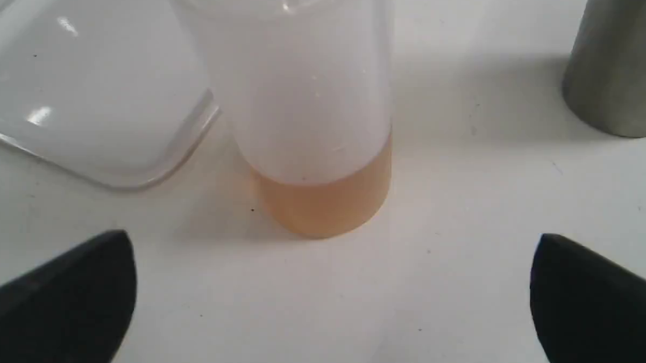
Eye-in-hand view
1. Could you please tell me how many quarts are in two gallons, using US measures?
Eight quarts.
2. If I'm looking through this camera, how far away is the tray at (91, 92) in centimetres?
Roughly 30.4 centimeters.
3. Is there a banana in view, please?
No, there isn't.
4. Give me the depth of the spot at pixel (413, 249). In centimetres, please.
Roughly 23.8 centimeters.
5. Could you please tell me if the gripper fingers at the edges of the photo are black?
Yes, they are black.
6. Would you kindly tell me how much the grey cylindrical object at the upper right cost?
I can't tell its price from a photo.
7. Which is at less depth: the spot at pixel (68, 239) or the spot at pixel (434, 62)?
The spot at pixel (68, 239).
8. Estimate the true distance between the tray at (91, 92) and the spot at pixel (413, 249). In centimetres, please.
Roughly 22.0 centimeters.
